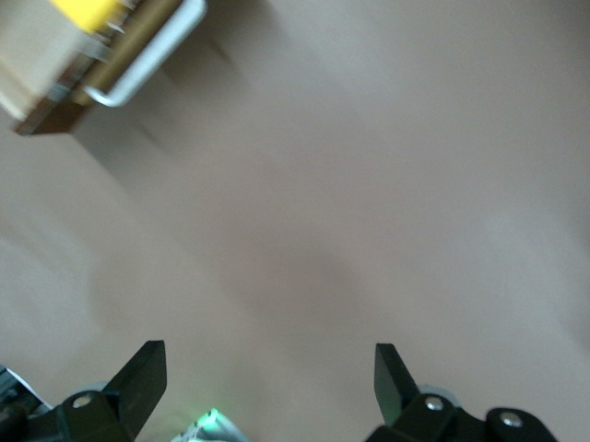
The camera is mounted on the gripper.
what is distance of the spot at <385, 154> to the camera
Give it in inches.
20.5
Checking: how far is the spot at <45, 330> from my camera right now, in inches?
26.1
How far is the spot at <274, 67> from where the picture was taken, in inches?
20.1
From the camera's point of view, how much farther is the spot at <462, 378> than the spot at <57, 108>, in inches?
7.7
